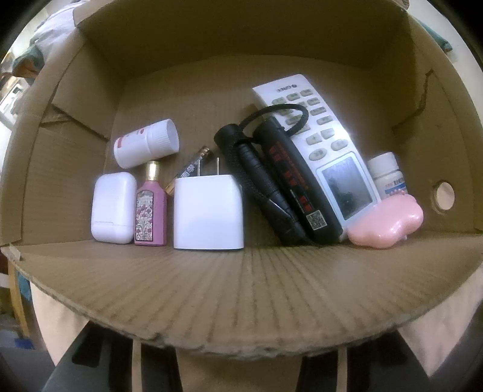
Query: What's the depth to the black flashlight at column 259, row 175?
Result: It's roughly 11.0cm from the lens.
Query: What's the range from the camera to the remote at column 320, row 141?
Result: Depth: 10.7cm.
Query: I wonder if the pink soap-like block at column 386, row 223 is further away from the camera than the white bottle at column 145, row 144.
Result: no
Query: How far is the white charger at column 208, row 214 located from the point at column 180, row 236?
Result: About 2.1cm, straight-line.
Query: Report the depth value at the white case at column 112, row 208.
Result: Approximately 11.3cm.
